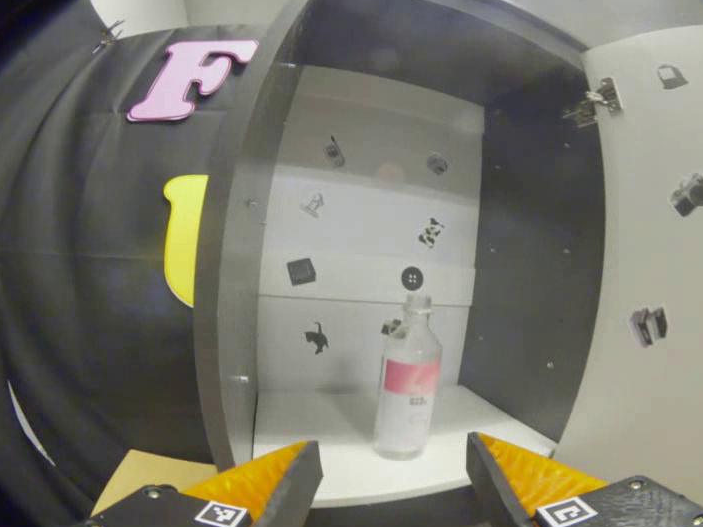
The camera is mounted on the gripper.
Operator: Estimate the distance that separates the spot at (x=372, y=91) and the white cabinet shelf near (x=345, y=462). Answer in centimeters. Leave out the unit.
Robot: 63.7
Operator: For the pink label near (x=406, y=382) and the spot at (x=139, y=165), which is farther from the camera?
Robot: spot at (x=139, y=165)
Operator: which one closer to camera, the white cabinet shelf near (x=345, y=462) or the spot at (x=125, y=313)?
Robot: white cabinet shelf near (x=345, y=462)
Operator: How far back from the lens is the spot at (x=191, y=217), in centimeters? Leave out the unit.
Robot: 61.0
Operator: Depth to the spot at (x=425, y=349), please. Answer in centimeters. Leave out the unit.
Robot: 28.9
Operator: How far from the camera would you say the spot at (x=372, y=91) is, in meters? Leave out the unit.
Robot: 0.501
